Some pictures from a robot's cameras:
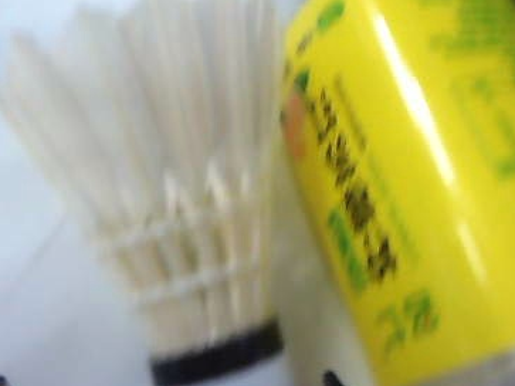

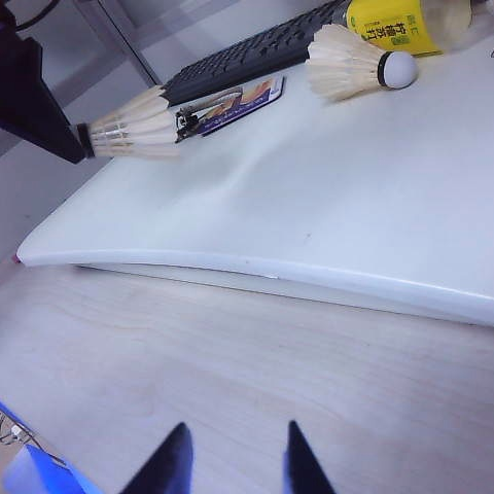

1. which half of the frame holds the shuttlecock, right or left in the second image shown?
right
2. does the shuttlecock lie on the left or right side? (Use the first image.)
left
